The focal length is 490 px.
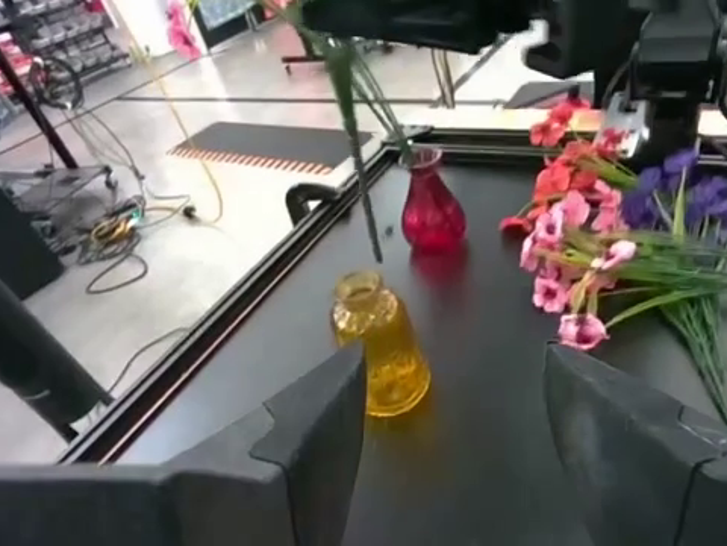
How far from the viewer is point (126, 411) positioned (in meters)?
0.438

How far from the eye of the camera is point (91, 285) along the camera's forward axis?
2391mm

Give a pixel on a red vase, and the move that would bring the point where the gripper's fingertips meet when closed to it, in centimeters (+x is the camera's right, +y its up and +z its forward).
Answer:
(432,213), offset (4.9, 8.0, 38.5)

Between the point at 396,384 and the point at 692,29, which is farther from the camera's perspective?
the point at 692,29

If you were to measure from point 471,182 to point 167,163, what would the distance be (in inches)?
124.10

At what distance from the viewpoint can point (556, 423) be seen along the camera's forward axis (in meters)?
0.093

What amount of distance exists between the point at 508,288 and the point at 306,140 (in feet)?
9.257

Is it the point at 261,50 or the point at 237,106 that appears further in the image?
the point at 261,50

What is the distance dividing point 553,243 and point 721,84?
246 mm

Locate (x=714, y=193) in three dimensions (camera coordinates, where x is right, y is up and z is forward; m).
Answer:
(0.335, 0.076, 0.436)

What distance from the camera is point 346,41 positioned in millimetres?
237

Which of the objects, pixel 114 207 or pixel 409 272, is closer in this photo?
pixel 409 272

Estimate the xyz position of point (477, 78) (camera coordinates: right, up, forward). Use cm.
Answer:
(73.0, 123.8, 306.8)

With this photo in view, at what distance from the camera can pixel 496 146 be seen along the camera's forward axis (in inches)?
25.58

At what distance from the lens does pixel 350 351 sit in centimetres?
10.1

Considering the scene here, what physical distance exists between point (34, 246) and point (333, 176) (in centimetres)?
145.6

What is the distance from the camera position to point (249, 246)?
2.295 m

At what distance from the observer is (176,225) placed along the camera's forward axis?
263.8cm
